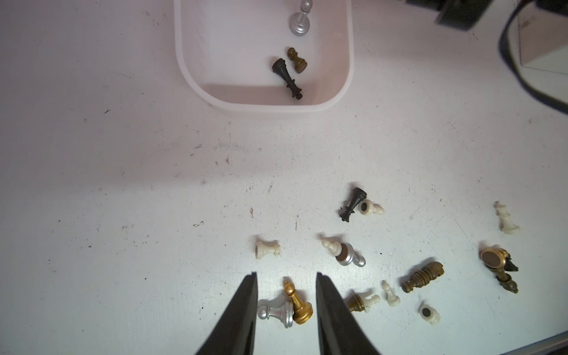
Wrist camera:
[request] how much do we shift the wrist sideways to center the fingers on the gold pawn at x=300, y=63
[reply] Right: 19mm.
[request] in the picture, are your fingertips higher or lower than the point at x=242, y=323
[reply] Higher.
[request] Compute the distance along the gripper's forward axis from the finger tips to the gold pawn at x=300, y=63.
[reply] 211mm.
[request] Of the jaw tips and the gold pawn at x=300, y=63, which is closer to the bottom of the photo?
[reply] The jaw tips.
